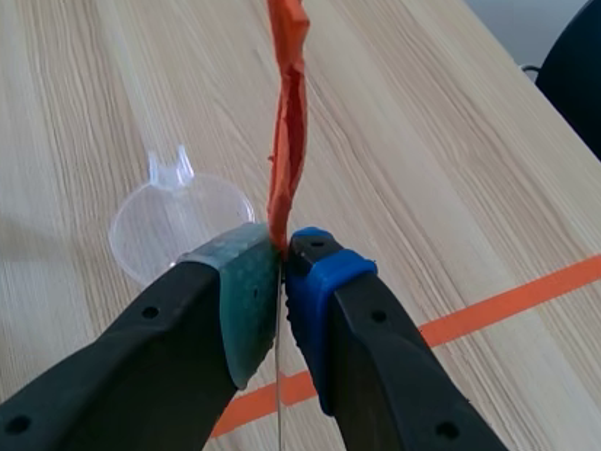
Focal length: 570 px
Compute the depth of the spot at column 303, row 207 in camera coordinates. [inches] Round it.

Roughly 20 inches.

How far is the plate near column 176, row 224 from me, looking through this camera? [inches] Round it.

Roughly 18 inches.

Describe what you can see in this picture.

A dark gripper with one teal and one blue fingertip pinches a crinkled orange strip above a light wood-grain table, which has a clear round plastic piece and a line of orange tape on it.

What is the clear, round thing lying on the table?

It is a see-through plastic disc with a small tab on its edge, like a lid or shallow dish.

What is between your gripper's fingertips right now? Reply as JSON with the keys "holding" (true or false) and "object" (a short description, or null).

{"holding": true, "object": "crinkled orange strip"}

